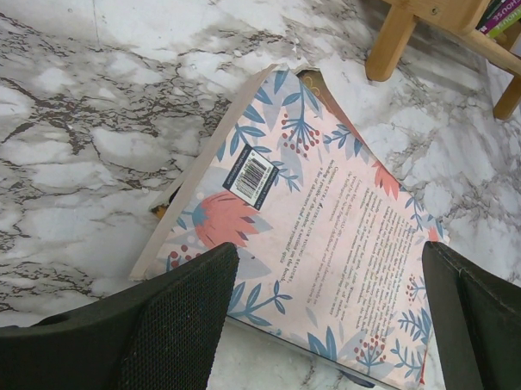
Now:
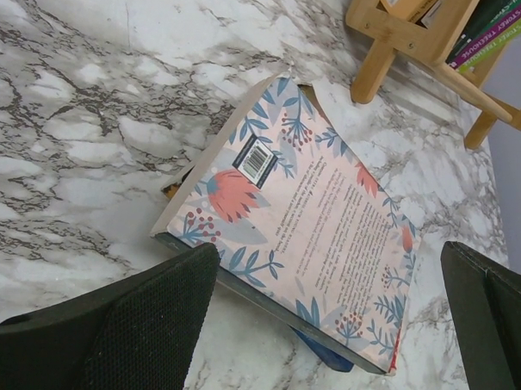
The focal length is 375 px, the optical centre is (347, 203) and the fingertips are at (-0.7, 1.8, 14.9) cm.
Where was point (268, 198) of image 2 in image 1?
[269, 220]
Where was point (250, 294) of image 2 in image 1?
[254, 331]
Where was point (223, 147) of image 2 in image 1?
[210, 166]
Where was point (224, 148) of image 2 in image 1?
[211, 167]
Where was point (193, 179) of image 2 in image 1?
[176, 209]
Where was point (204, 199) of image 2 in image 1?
[190, 233]
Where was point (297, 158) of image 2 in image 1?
[302, 167]
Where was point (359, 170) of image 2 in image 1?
[377, 169]
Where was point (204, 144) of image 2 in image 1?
[197, 149]
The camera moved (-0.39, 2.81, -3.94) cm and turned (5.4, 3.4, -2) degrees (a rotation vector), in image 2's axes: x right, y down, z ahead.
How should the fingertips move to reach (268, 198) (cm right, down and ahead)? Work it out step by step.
Same point in image 1: (269, 220)
Lens distortion: small
Without the rotation = (269, 220) rotated by (-5.4, -3.4, 2) degrees = (243, 253)
Parallax in y = 253 - 198 = 55 px
Pixels from centre = 253 - 203 = 50 px
Depth = (focal length * move down - pixels from centre * move ahead) / parallax = (375 * 2.81 - 50 * (-3.94)) / 55 = (1053.75 - (-197)) / 55 = 1250.75 / 55 = 22.7 cm
Right of the camera = (x - centre x) * depth / focal length = (268 - 347) * 22.7 / 375 = -4.8 cm
Down from the camera = (y - centre y) * depth / focal length = (198 - 203) * 22.7 / 375 = -0.3 cm
From the fingertips = (right, down, depth) - fingertips = (-4.8, -0.3, 22.7) - (-0.7, 1.8, 14.9) = (-4.1, -2.1, 7.8) cm
Between the fingers? no
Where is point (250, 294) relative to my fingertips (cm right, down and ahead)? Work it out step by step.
Same point in image 1: (254, 331)
Lens distortion: small
Without the rotation = (254, 331) rotated by (-5.4, -3.4, 2) degrees = (221, 371)
Parallax in y = 371 - 294 = 77 px
Pixels from centre = 371 - 203 = 168 px
Depth = (focal length * move down - pixels from centre * move ahead) / parallax = (375 * 2.81 - 168 * (-3.94)) / 77 = (1053.75 - (-661.92)) / 77 = 1715.67 / 77 = 22.3 cm
Right of the camera = (x - centre x) * depth / focal length = (250 - 347) * 22.3 / 375 = -5.8 cm
Down from the camera = (y - centre y) * depth / focal length = (294 - 203) * 22.3 / 375 = 5.4 cm
From the fingertips = (right, down, depth) - fingertips = (-5.8, 5.4, 22.3) - (-0.7, 1.8, 14.9) = (-5.1, 3.6, 7.4) cm
Between the fingers? no
